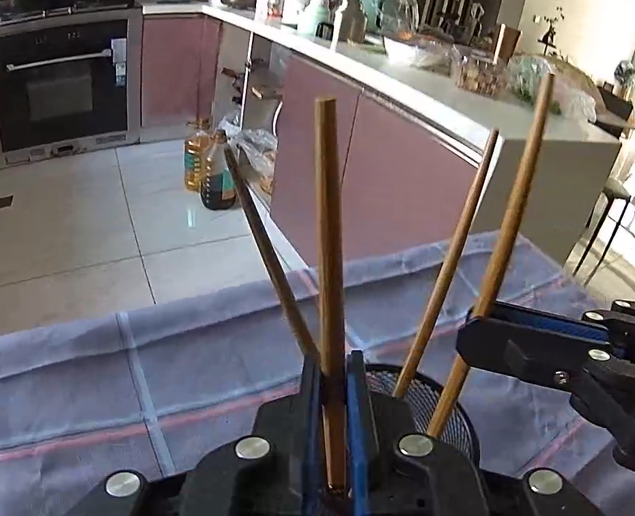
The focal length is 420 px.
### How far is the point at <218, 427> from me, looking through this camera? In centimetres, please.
27.2

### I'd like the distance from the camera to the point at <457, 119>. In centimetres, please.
70.7

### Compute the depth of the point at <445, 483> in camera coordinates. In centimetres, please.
6.7

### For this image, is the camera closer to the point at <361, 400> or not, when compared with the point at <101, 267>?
yep

